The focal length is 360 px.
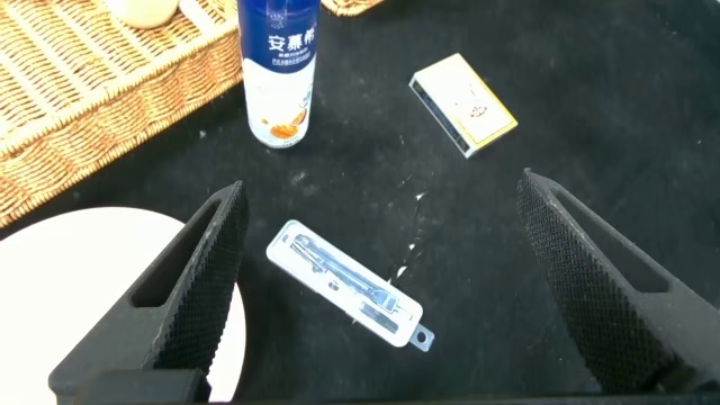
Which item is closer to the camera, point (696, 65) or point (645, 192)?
point (645, 192)

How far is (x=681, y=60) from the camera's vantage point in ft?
1.523

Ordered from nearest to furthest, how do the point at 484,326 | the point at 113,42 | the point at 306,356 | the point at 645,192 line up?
the point at 306,356 < the point at 484,326 < the point at 113,42 < the point at 645,192

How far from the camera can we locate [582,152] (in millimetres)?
380

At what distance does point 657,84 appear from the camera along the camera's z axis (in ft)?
1.444

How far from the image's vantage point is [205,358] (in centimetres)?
8.7

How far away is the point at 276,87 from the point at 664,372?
229mm

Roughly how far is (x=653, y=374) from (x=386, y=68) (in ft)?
1.151

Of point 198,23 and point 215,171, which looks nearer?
point 215,171

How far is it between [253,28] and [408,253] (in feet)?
0.659

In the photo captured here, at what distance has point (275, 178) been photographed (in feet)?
1.002

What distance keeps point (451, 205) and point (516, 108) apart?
146mm

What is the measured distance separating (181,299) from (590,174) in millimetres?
409

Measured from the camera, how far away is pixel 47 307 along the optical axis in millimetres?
233

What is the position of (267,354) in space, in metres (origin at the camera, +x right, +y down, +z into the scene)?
(-0.060, 0.108, 0.254)

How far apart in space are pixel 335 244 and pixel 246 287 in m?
0.075

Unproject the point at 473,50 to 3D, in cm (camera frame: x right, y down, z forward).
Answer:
(13.4, -17.0, 40.6)

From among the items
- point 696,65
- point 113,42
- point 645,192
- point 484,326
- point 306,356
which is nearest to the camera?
point 306,356

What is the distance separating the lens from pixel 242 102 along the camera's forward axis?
0.326m

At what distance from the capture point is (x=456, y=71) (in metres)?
0.366

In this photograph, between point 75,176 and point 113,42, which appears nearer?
point 75,176

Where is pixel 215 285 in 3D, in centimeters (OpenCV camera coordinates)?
(-3.6, 2.2, 9.4)

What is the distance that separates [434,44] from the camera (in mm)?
398
